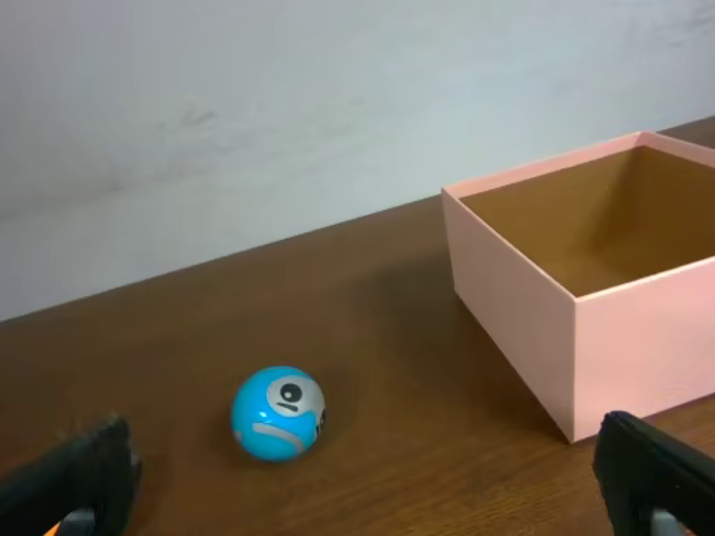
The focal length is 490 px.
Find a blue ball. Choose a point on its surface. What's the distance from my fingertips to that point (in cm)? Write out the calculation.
Where the fingertips would meet: at (366, 440), depth ≈ 9.5 cm
Blue ball: at (277, 408), depth ≈ 28.6 cm
Forward = object depth − fingertip depth = 28.6 − 9.5 = 19.1 cm
Right of the fingertips ≈ -5.4 cm
Down from the fingertips ≈ 4.9 cm
Straight-line distance = √(forward² + right² + down²) = √(19.1² + (-5.4)² + 4.9²) = 20.4 cm
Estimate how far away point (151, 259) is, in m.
0.60
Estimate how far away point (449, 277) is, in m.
0.47
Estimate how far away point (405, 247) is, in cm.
53.7
